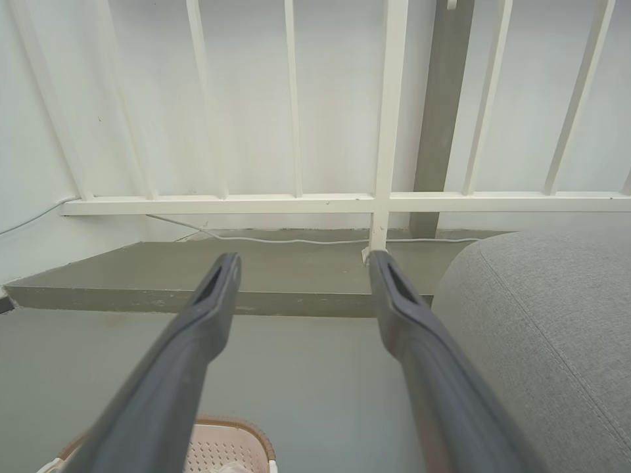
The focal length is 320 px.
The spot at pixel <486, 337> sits 380 mm from the camera.
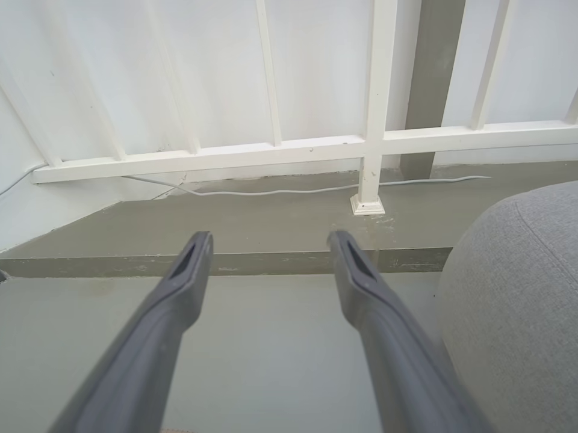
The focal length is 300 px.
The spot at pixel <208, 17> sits 713 mm from the camera.
